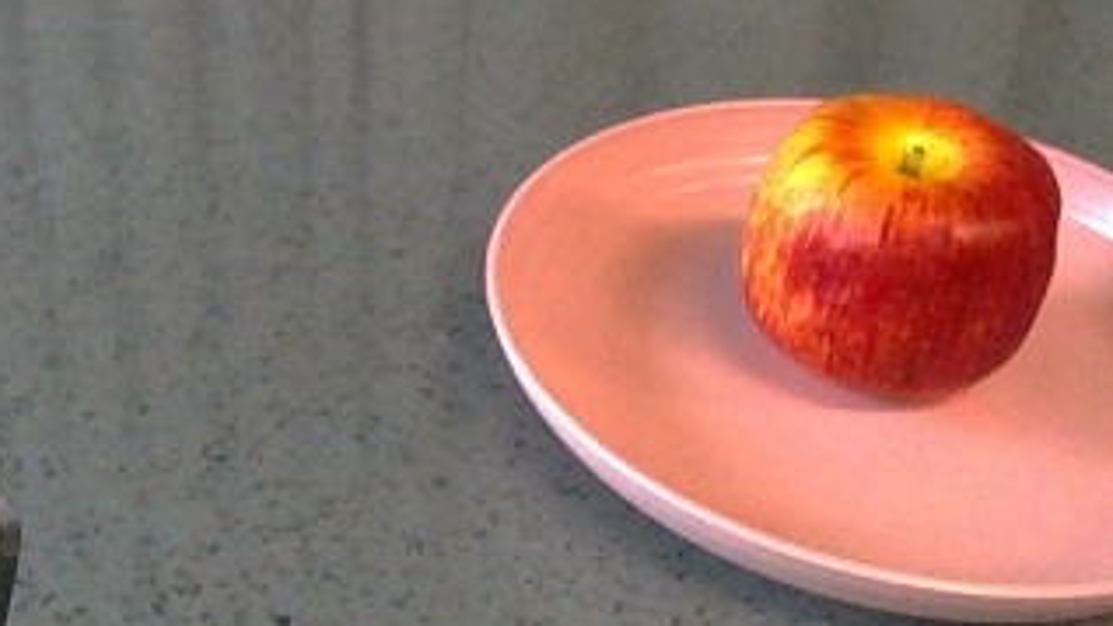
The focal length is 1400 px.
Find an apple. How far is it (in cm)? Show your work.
Pixel: (901, 232)
Endpoints: (754, 196), (1043, 292)
Size in the image = √((1043 − 754)² + (292 − 196)²) = 305 px
Actual size ≈ 6.7 cm
Distance = focal length × actual size / size in the image = 1400 × 6.7 / 305 = 30.8 cm
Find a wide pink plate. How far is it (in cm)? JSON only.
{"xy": [1002, 501], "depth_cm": 30.9}
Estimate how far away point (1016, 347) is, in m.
0.32
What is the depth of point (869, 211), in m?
0.31
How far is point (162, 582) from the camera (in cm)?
29.2
